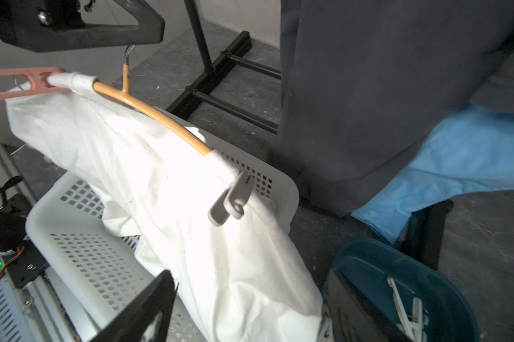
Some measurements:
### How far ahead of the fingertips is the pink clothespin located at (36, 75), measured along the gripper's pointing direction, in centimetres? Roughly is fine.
Approx. 15cm

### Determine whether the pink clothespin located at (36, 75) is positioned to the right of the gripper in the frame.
Nope

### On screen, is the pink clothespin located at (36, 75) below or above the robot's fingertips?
Above

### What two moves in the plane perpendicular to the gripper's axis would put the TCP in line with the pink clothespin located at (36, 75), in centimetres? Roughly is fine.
Left by 22cm, up by 8cm

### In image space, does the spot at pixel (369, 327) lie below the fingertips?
Yep

